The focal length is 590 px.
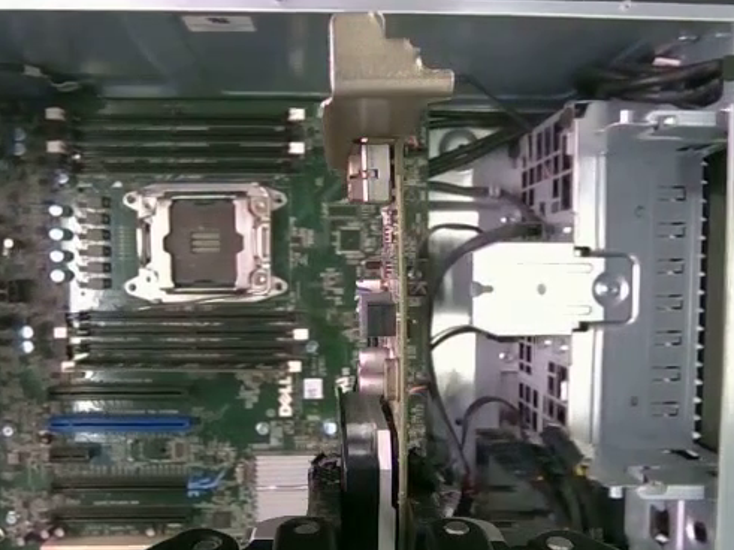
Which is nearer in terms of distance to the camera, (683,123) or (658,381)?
(683,123)

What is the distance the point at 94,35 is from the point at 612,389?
0.31 m

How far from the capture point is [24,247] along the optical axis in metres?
0.37

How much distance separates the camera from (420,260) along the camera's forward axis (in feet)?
1.27

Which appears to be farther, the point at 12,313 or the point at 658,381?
the point at 12,313

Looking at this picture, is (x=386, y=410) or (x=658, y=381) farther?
(x=658, y=381)

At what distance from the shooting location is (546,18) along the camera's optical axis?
9.65 inches

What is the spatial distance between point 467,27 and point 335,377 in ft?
0.73

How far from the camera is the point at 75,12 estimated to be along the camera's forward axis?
23.2 cm

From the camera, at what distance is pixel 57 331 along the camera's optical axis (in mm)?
351

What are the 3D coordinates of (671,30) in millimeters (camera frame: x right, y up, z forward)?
(131, 105, 262)

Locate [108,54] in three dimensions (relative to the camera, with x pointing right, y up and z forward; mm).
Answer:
(-134, 114, 303)

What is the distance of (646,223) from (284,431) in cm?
24.6

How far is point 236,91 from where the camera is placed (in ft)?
1.21

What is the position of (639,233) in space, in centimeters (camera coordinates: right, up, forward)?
(14.1, 2.1, 31.2)

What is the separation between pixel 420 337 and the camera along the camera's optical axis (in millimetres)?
384

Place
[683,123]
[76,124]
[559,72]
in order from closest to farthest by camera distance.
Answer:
[683,123] < [559,72] < [76,124]

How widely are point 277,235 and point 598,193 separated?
0.19 meters

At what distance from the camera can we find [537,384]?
0.36 metres

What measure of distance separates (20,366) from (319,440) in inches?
7.86

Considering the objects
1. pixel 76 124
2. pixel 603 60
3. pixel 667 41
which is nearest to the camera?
pixel 667 41

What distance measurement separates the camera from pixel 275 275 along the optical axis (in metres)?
0.38

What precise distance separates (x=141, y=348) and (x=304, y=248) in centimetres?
12.3
